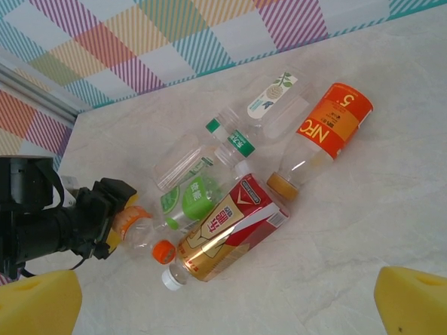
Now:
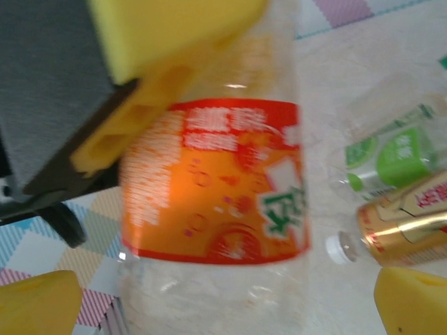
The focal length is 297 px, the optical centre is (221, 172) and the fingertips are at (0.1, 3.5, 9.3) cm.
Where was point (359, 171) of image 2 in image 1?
[172, 214]
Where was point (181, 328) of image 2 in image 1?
out of view
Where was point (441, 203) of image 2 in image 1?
[220, 226]
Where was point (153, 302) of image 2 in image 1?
out of view
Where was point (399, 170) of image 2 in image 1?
[197, 208]
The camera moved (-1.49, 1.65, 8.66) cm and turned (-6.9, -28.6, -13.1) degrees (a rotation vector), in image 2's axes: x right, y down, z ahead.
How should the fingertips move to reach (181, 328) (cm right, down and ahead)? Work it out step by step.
Same point in image 1: out of view, so can't triangulate
Depth by eye ≈ 8.0 cm
Right of the camera = (x − centre x) × depth / focal length = (181 − 221) × 8.0 / 297 = -1.1 cm
Down from the camera = (y − centre y) × depth / focal length = (328 − 172) × 8.0 / 297 = 4.2 cm
Offset = (right, down, depth) − fingertips = (-1.1, 4.2, 8.0) − (0.1, 3.5, 9.3) = (-1.2, 0.7, -1.3) cm
Between the fingers? yes
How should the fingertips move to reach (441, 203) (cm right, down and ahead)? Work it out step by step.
Same point in image 1: (220, 226)
Lens distortion: small
With the camera's turn undone = (220, 226) rotated by (6.9, 28.6, 13.1) degrees = (369, 210)
Disparity in x = 369 − 441 = -72 px
Pixels from centre = 369 − 221 = 148 px
Depth = (focal length × move right − pixels from centre × move ahead) / disparity = (297 × (-1.49) − 148 × 8.66) / (-72) = (-442.53 − 1281.68) / (-72) = -1724.21 / (-72) = 23.9 cm
Right of the camera ≈ 17.9 cm
Down from the camera ≈ 2.5 cm
Offset = (right, down, depth) − fingertips = (17.9, 2.5, 23.9) − (0.1, 3.5, 9.3) = (17.8, -1.0, 14.6) cm
Between the fingers? no
